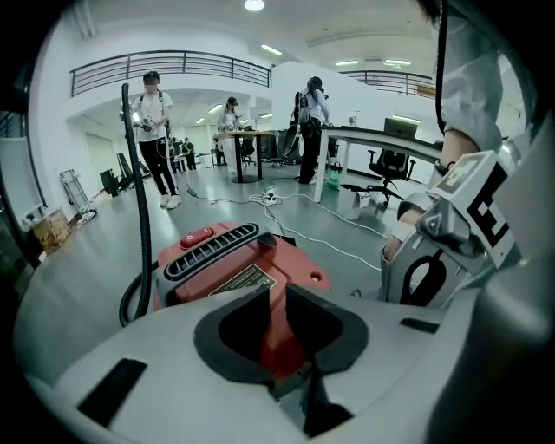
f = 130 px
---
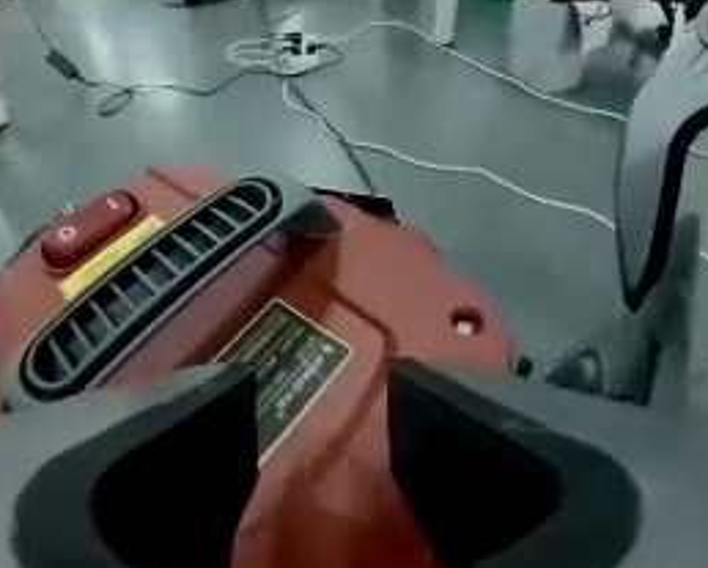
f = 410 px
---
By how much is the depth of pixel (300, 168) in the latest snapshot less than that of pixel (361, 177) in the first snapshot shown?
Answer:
205 cm
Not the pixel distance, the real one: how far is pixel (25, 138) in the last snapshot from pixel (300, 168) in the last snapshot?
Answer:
92 cm
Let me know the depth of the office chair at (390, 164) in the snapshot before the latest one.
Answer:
153 cm
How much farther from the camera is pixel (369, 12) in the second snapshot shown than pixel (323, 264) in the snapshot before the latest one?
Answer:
76 cm
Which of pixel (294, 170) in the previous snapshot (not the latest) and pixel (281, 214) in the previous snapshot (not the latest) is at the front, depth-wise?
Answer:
pixel (281, 214) in the previous snapshot (not the latest)
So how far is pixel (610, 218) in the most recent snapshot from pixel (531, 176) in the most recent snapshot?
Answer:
19 cm
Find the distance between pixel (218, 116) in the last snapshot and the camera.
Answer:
102 cm
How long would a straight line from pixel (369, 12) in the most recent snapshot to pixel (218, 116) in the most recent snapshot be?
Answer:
90 cm
